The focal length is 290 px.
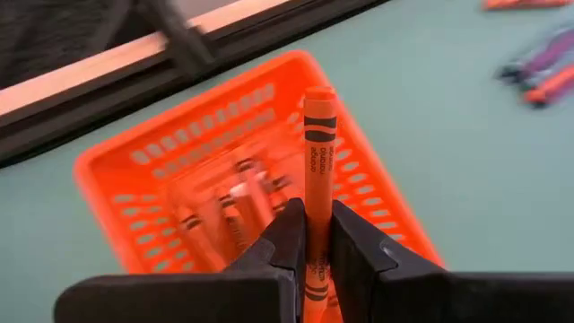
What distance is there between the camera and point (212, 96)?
147 mm

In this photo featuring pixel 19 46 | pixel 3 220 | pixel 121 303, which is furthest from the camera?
pixel 19 46

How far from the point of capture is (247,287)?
36 millimetres

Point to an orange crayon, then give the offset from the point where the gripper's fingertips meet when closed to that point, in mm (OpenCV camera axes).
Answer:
[317,152], offset (-2, -23, -23)

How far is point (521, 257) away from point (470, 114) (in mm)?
118

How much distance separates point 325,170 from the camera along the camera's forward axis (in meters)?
0.088

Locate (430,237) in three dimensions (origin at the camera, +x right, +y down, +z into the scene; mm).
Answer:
(102, 53, 210)

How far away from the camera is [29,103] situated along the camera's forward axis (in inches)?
6.66

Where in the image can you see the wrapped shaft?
(311, 234)

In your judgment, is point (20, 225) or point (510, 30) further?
point (510, 30)

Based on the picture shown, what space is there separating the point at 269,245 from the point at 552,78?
12.60 inches

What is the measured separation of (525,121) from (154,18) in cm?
30.3

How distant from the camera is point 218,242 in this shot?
0.170 metres

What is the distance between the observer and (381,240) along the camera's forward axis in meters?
0.073

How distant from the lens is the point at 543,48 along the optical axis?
26.5 centimetres

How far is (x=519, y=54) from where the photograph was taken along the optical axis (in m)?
0.261

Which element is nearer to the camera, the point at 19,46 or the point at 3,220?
the point at 3,220

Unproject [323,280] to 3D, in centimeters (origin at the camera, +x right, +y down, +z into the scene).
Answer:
(1.1, 3.9, 9.8)

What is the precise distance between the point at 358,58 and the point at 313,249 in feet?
0.612
